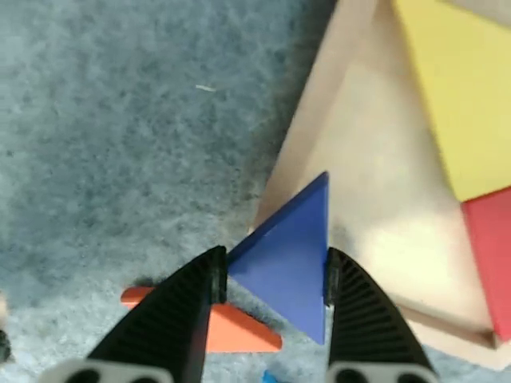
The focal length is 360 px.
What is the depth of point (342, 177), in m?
0.129
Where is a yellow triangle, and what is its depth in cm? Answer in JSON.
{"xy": [463, 104], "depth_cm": 10.6}
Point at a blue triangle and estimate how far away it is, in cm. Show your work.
Location: (299, 231)
Opposite edges: (229, 254), (327, 258)
Size in the image = √((327 - 229)² + (258 - 254)²) = 98 px
True size ≈ 3.2 cm
Depth = focal length × true size / size in the image = 360 × 3.2 / 98 = 11.8 cm
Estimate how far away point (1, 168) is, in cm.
14.5
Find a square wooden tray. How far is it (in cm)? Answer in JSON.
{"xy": [307, 140], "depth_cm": 11.7}
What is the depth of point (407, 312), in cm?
14.8
